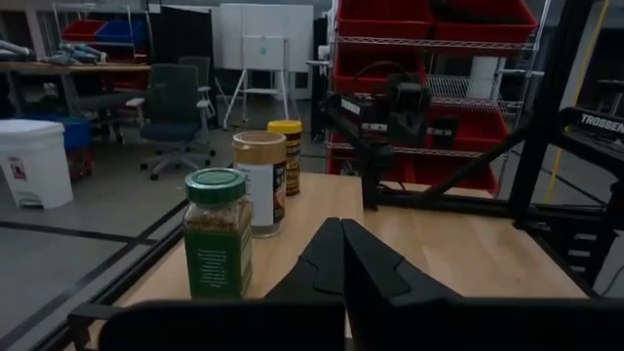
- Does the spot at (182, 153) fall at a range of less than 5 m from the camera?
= yes
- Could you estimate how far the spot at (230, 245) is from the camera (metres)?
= 0.24
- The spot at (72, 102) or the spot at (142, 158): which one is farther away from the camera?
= spot at (142, 158)
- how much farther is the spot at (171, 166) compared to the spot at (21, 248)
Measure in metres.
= 1.35
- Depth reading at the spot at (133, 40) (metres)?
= 3.92
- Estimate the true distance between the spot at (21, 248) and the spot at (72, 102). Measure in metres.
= 1.49
